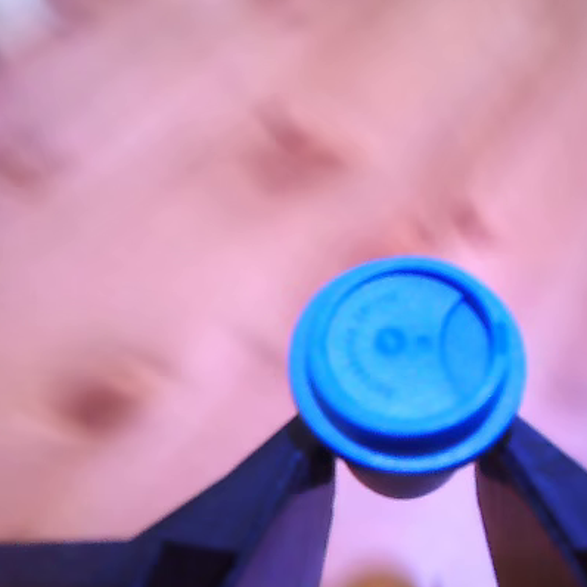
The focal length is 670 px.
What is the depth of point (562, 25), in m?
0.33
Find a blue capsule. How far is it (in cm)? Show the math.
Pixel: (406, 363)
Opposite edges: (289, 367), (525, 367)
Size in pixels = 525 - 289 = 236 px
Real size ≈ 3.5 cm
Distance from the camera = focal length × real size / size in pixels = 670 × 3.5 / 236 = 9.9 cm
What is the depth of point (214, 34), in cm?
35.4
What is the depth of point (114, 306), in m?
0.24
